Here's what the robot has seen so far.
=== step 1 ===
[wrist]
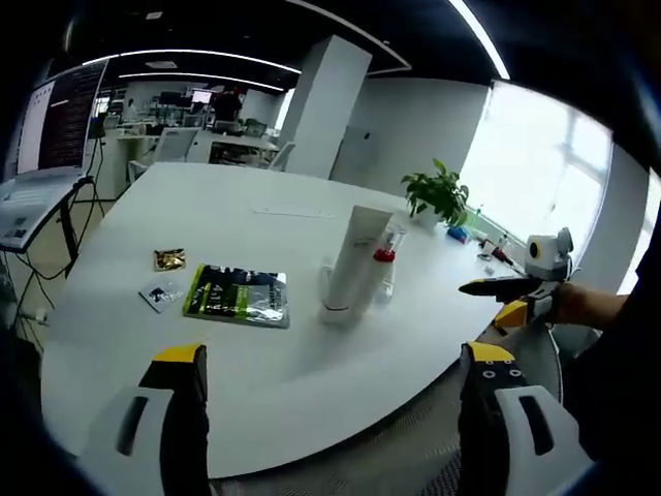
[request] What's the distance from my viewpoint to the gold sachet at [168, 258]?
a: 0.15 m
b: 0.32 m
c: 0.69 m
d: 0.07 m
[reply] b
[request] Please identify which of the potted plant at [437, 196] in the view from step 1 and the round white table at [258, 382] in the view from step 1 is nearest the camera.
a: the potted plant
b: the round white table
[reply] b
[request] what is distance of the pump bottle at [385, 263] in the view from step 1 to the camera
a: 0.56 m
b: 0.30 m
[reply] b
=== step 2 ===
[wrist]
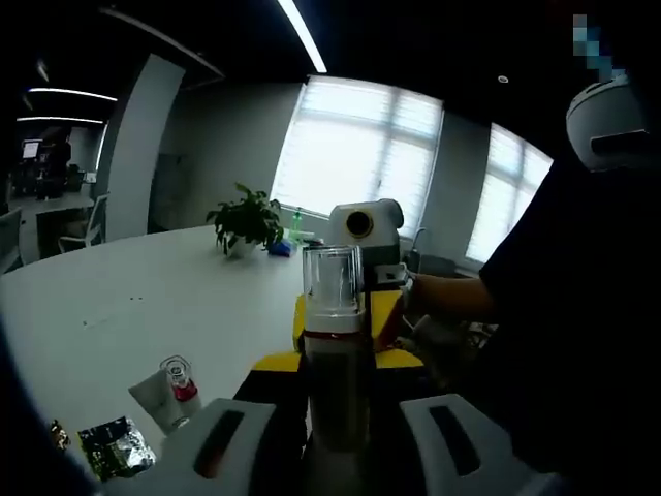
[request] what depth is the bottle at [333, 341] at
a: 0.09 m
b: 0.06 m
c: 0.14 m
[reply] a
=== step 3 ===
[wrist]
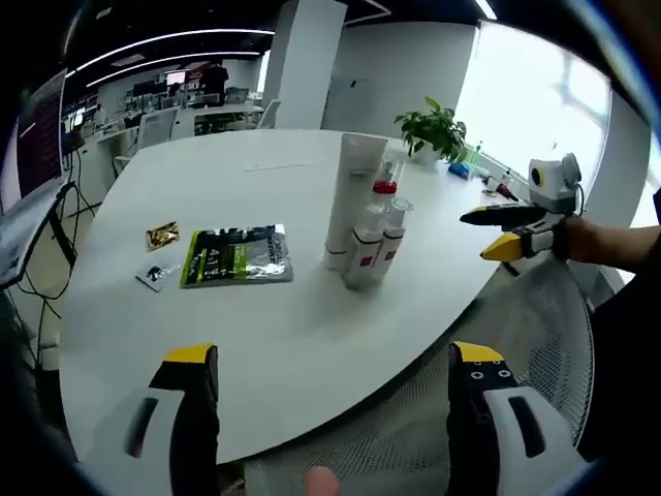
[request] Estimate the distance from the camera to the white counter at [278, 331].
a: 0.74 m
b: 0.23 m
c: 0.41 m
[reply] b
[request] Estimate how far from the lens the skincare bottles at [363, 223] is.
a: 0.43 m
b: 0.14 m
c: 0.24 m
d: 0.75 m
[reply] c
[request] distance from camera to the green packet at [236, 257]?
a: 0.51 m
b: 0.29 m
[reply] b
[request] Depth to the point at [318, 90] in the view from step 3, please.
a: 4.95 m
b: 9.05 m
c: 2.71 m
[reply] c
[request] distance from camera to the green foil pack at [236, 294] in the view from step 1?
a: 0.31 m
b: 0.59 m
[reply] a
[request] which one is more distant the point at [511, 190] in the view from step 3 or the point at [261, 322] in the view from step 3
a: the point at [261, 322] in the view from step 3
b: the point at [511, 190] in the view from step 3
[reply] b
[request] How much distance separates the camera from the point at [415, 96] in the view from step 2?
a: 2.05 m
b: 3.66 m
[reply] a
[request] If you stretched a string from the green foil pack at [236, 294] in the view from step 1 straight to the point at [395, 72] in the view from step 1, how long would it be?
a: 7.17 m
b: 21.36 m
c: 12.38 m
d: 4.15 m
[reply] d
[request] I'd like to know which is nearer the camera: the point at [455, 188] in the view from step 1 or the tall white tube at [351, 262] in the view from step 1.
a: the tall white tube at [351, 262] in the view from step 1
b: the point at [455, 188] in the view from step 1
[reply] a
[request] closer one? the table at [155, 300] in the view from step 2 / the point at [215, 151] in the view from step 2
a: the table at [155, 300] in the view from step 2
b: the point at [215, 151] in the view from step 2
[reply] a
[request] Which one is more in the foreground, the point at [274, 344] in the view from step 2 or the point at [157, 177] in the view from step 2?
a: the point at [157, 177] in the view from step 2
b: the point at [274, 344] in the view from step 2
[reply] b
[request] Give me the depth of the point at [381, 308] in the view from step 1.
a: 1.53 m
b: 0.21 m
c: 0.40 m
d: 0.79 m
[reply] c
